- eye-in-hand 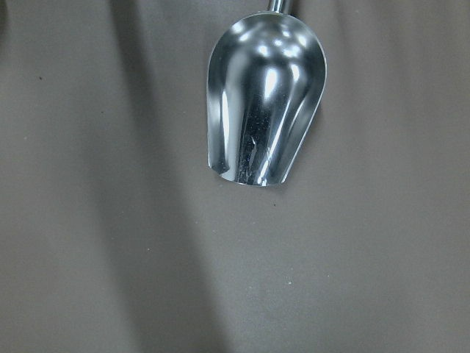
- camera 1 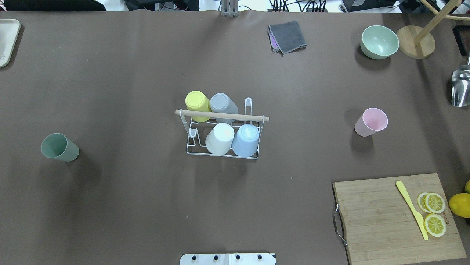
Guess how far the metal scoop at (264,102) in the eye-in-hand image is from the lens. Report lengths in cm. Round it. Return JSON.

{"result_cm": 29}

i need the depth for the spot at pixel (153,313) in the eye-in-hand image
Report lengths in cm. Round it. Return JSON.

{"result_cm": 34}

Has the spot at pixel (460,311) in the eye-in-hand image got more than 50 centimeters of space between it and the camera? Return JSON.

{"result": false}

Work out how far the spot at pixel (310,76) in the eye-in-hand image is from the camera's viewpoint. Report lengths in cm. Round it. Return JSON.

{"result_cm": 28}

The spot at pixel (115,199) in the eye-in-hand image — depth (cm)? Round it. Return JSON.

{"result_cm": 33}

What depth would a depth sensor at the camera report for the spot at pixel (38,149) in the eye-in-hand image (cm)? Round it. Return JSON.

{"result_cm": 32}

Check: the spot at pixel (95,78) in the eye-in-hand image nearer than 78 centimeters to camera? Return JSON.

{"result": true}

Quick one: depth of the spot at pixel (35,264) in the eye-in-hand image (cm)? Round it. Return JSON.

{"result_cm": 33}

